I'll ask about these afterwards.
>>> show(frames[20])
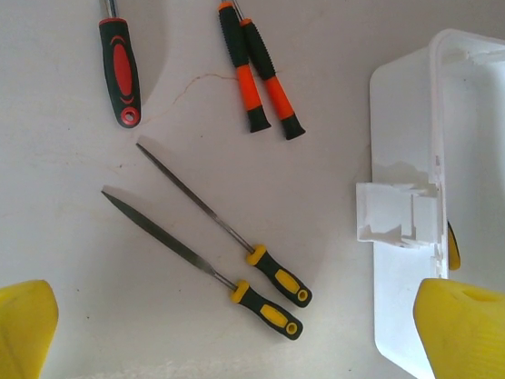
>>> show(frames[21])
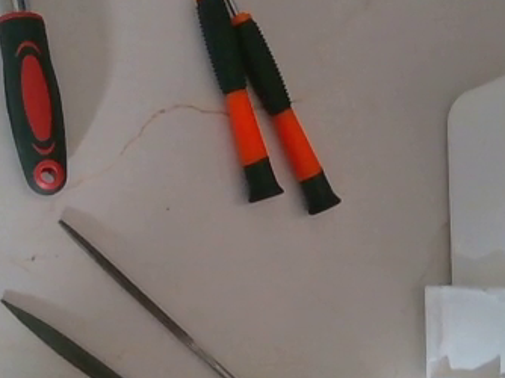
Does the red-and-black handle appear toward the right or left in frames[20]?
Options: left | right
left
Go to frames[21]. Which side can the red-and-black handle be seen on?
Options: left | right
left
